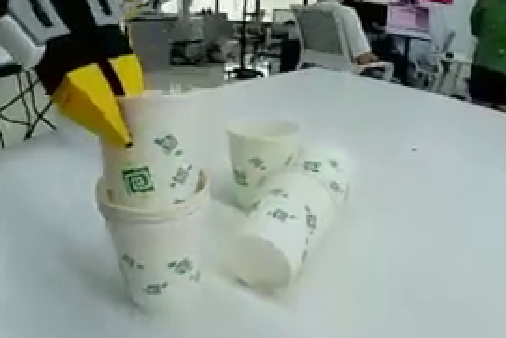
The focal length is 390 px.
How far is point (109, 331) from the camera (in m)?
0.25
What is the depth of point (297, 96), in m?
0.91
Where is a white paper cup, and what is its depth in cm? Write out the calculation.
Pixel: (150, 174)
Opposite edges: (101, 152), (195, 150)
Span in the image = √((195 − 101)² + (152 − 150)²) = 94 px
True span ≈ 5.4 cm
Distance = focal length × true span ÷ span in the image = 390 × 5.4 ÷ 94 = 22.4 cm
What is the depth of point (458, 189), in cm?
48.7
